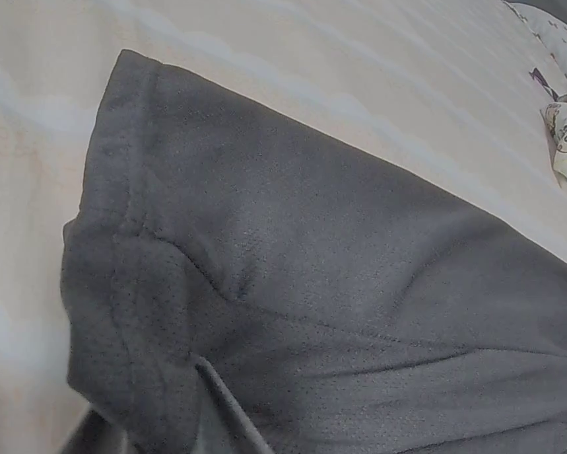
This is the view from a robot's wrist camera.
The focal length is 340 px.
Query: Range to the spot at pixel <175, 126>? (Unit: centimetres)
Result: Approx. 12 centimetres.
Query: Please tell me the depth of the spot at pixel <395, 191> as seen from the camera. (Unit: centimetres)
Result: Approx. 18 centimetres.
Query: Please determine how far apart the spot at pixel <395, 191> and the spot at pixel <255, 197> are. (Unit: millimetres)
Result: Approx. 84 millimetres.
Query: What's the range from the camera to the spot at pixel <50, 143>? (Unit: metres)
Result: Approx. 0.09 metres.
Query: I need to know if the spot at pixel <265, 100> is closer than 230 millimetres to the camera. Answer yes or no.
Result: Yes.
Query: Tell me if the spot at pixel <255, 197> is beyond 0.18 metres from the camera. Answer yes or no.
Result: No.
